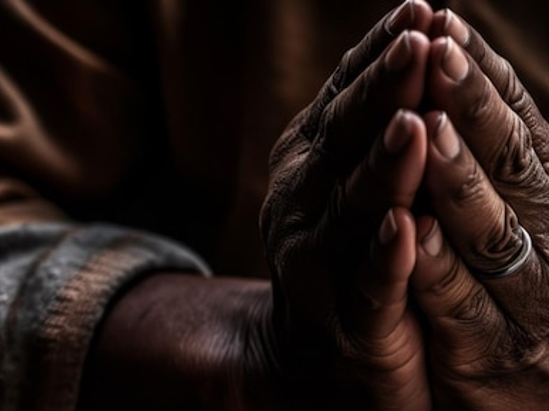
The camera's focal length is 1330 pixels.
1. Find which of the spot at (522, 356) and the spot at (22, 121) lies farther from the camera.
the spot at (22, 121)
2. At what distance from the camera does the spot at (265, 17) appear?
61.7 cm
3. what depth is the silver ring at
46.0 cm
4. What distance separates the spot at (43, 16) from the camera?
63.2 cm
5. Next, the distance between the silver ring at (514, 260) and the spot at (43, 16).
29.6 cm
